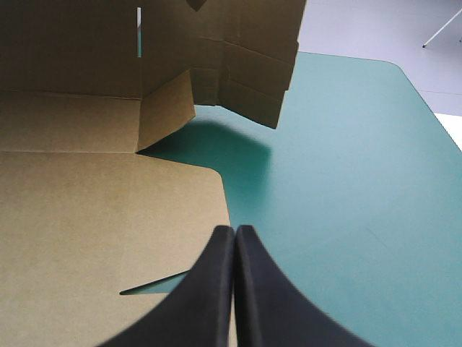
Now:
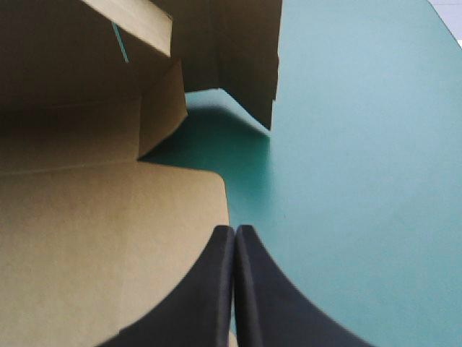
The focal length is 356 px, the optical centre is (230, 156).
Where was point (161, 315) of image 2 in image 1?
on the gripper
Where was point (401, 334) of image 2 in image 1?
[368, 334]
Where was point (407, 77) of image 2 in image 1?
[376, 119]
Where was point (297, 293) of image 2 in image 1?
on the gripper
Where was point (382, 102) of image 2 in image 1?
[354, 135]
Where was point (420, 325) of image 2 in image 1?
[386, 328]
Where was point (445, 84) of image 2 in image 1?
[409, 128]
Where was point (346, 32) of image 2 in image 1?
[324, 77]
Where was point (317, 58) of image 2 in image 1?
[297, 94]
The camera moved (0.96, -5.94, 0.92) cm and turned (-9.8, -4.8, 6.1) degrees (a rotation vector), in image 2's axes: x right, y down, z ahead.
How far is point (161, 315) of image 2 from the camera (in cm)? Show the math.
In image 1: it moves with the camera, so can't triangulate
Depth ~ 6.9 cm
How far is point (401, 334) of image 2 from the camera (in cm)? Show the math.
In image 1: (368, 334)
Lens distortion: small
Without the rotation = (368, 334) rotated by (9.8, 4.8, -6.1) degrees = (408, 252)
Disparity in y = 252 - 334 = -82 px
Pixels from centre = 252 - 156 = 96 px
Depth = (focal length * move down - pixels from centre * move ahead) / disparity = (356 * (-5.94) - 96 * 0.92) / (-82) = (-2114.64 - 88.32) / (-82) = -2202.96 / (-82) = 26.9 cm
